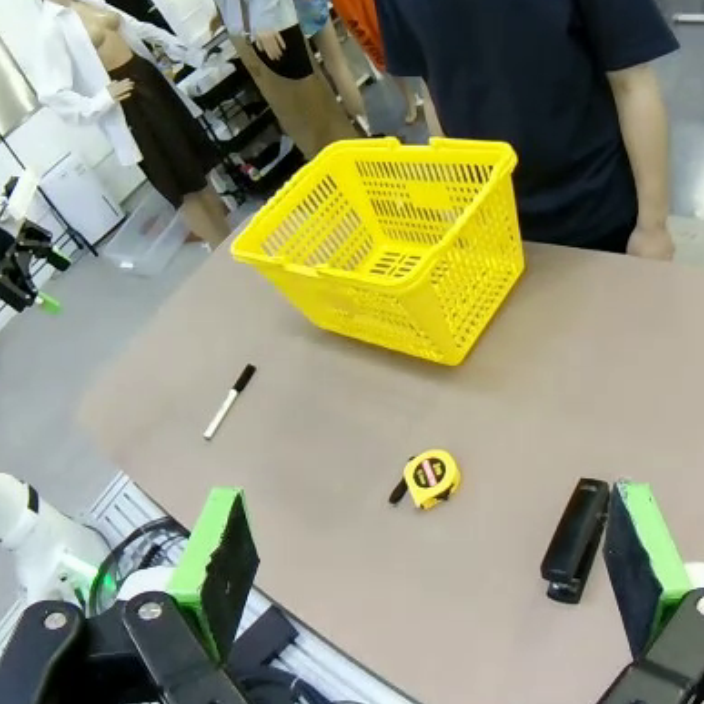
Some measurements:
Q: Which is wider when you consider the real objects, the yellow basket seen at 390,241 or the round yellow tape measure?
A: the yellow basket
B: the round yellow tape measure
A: A
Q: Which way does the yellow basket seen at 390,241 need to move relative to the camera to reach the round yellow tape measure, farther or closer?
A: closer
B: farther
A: A
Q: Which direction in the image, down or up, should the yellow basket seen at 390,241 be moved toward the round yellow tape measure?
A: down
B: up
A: A
